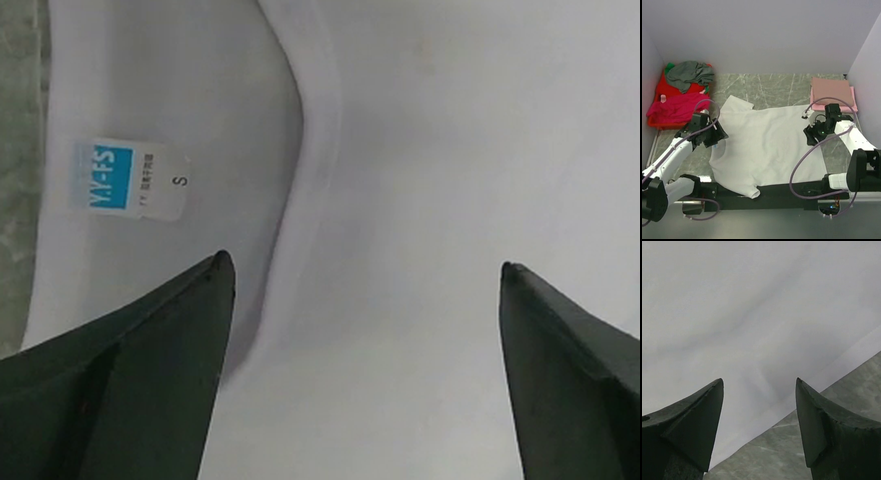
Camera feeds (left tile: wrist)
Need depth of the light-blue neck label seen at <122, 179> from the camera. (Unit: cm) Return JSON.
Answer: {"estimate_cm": 19.0}
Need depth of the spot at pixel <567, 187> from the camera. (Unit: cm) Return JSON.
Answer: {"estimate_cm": 26.0}
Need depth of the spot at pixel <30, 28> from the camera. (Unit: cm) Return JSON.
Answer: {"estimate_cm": 16.4}
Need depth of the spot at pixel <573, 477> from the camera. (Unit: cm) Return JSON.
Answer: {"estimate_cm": 8.8}
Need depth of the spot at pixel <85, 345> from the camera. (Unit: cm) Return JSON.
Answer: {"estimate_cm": 9.7}
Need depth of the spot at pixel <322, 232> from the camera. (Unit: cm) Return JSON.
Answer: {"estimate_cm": 22.4}
